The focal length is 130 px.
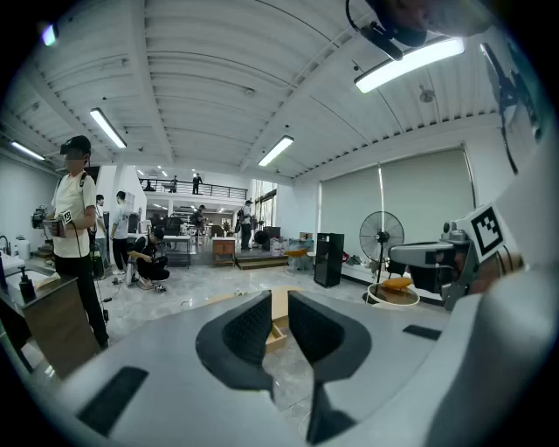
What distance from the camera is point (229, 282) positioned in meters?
2.43

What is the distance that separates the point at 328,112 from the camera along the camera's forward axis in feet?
5.17

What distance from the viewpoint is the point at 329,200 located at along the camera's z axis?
3.53 m

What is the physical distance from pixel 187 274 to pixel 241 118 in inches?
129.59

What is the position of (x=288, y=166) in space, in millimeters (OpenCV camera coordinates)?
(354, -1688, 3679)

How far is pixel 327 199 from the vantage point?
360.5cm

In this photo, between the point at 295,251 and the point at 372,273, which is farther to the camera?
the point at 295,251

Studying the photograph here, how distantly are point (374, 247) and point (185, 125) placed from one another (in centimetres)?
392.9

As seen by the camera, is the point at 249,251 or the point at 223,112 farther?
the point at 249,251

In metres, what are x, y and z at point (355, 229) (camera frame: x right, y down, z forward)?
(1.853, 0.130, 2.850)

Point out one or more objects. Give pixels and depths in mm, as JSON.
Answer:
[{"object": "wooden desk", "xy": [279, 317], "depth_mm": 877}]

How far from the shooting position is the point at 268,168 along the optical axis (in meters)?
3.84

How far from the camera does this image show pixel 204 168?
3.30 meters

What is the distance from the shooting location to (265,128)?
2.04 metres

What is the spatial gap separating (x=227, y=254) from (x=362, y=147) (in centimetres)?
429.4

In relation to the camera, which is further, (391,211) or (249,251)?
(249,251)

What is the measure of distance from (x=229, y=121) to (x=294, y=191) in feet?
10.39

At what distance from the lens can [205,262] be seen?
338.1 cm
